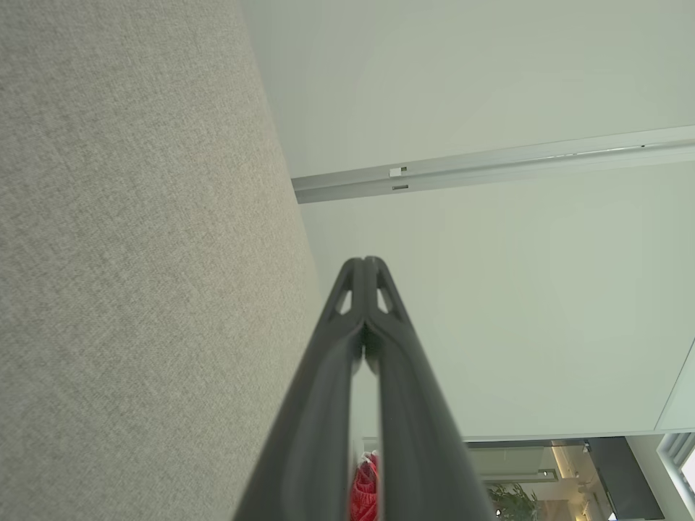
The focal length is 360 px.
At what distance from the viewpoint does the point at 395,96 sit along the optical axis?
0.656 metres

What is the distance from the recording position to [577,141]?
0.662m

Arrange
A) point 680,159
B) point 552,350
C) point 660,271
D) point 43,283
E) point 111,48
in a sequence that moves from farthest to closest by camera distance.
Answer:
point 552,350 → point 660,271 → point 680,159 → point 111,48 → point 43,283

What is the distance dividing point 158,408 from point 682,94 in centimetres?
90.6

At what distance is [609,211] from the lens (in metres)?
0.730

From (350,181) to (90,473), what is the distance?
2.260 feet

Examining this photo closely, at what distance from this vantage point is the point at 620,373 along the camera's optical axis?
98.0cm

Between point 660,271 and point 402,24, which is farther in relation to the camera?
point 660,271

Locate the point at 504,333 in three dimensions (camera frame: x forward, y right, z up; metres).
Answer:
(0.963, 0.433, -0.200)

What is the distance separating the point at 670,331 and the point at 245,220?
1.107m

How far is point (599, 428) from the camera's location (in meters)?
1.121

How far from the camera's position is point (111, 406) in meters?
0.166

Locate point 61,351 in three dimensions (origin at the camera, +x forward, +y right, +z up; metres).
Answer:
(0.145, -0.118, -0.038)

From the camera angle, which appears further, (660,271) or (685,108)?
(660,271)

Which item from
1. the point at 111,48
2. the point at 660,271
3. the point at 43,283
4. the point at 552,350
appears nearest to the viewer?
the point at 43,283

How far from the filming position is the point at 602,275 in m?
0.815

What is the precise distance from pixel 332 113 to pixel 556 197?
503 mm

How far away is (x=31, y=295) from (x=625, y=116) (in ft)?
2.822

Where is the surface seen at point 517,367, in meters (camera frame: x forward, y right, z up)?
(1.028, 0.503, -0.312)

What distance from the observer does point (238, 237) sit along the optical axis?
285mm

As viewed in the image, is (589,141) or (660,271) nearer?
(589,141)

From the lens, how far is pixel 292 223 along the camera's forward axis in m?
0.423

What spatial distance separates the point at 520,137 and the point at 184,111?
2.124 ft
